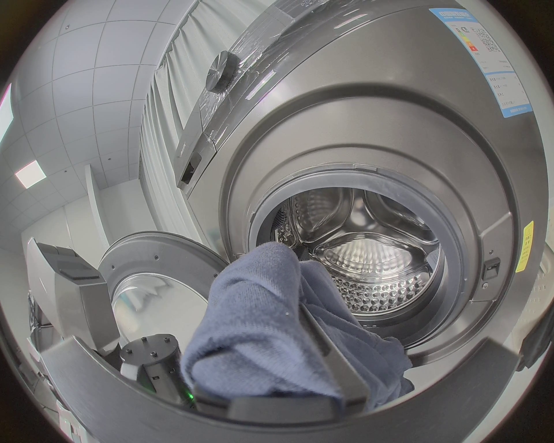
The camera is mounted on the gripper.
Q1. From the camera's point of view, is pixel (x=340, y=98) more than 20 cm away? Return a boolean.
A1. False

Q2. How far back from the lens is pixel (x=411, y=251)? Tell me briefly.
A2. That's 34.5 cm.

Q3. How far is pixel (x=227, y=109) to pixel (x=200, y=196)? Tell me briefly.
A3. It comes to 19.3 cm.

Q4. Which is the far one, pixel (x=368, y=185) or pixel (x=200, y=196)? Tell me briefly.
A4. Pixel (x=200, y=196) is further.

